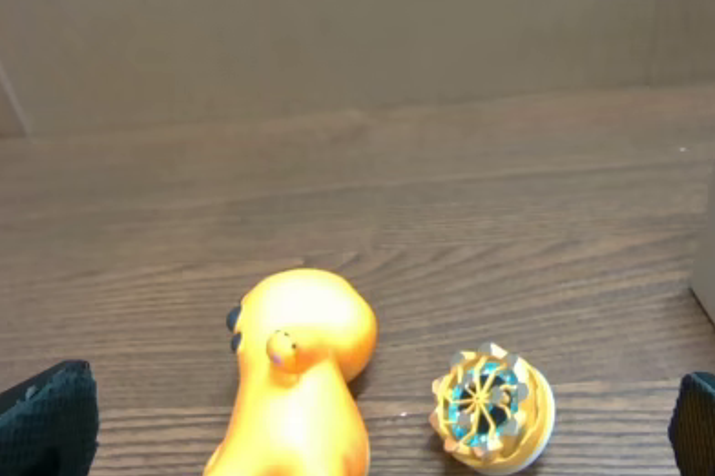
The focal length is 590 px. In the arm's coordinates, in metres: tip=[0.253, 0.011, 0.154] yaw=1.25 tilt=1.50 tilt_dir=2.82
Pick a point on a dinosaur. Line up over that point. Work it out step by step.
Dinosaur: at (296, 382)
Where the gripper would land: below the image
Gap right in the image ~ -0.043 m
Gap up in the image ~ 0.092 m
Image right, in the arm's axes = (cos(yaw), sin(yaw)) = (cos(1.25), sin(1.25)) = (0.315, 0.949)
Image up, in the arm's axes = (-sin(yaw), cos(yaw)) = (-0.949, 0.315)
Move = gap right * image right + gap up * image up = -0.043 * (0.315, 0.949) + 0.092 * (-0.949, 0.315) = (-0.101, -0.012) m
New position = tip + move = (0.253, 0.011) + (-0.101, -0.012) = (0.152, -0.001) m
Distance to move = sqrt((-0.101)**2 + (-0.012)**2) = 0.102 m
Already lined up (within 0.02 m)? 0.102 >= 0.02, so no
